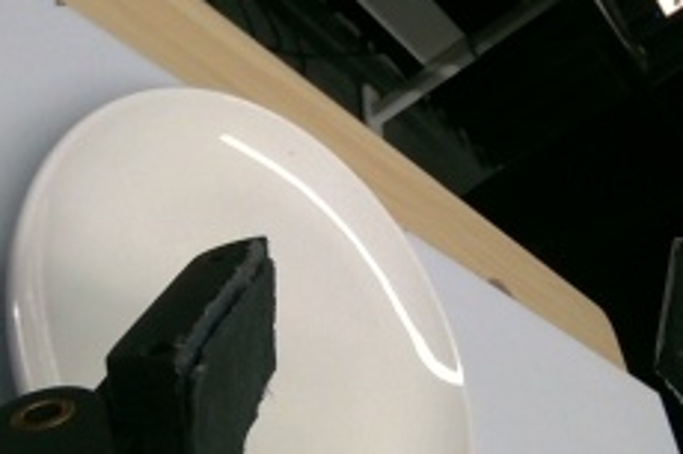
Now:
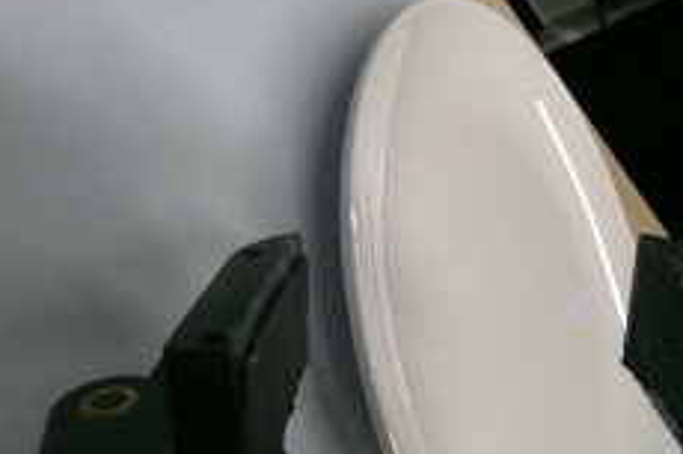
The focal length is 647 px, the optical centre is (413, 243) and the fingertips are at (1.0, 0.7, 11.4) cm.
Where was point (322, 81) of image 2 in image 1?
[11, 173]
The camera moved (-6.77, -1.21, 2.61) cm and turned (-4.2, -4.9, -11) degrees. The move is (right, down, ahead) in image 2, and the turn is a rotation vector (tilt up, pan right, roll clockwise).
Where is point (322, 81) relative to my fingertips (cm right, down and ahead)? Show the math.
In image 1: (11, 173)
Lens distortion: small
Without the rotation = (11, 173) rotated by (4.2, 4.9, 11) degrees = (103, 61)
Parallax in x = 103 - 322 = -219 px
Pixels from centre = 103 - 413 = -310 px
Depth = (focal length * move right - pixels from centre * move ahead) / parallax = (647 * (-6.77) - (-310) * 2.61) / (-219) = (-4380.19 - (-809.1)) / (-219) = -3571.09 / (-219) = 16.3 cm
Right of the camera = (x - centre x) * depth / focal length = (322 - 413) * 16.3 / 647 = -2.3 cm
Down from the camera = (y - centre y) * depth / focal length = (81 - 243) * 16.3 / 647 = -4.1 cm
From the fingertips = (right, down, depth) - fingertips = (-2.3, -4.1, 16.3) - (1.0, 0.7, 11.4) = (-3.3, -4.8, 4.9) cm
Would closing now pinch that exact spot? no
